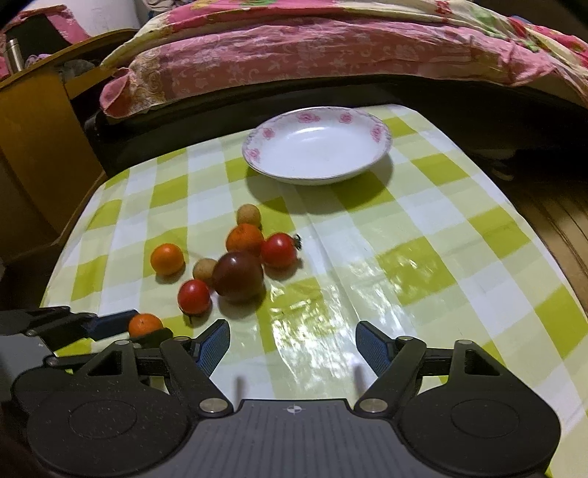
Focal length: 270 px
In camera coordinates, the pink floral quilt @ (x=331, y=55) has a depth of 33.5 cm.
Looking at the point at (x=208, y=250) and the point at (x=186, y=80), the camera sits closer to the point at (x=208, y=250).
The point at (x=469, y=223) and the point at (x=186, y=80) sit about 43.7 cm from each other.
The camera's distance to the point at (x=469, y=223) comes out to 22.9 cm.
The camera depth at the point at (x=441, y=413) is 4.8 cm.
The point at (x=200, y=92) sits 35.7 cm from the camera.
In terms of distance to the camera, between the point at (x=355, y=79) and the point at (x=287, y=179) the larger belongs to the point at (x=355, y=79).
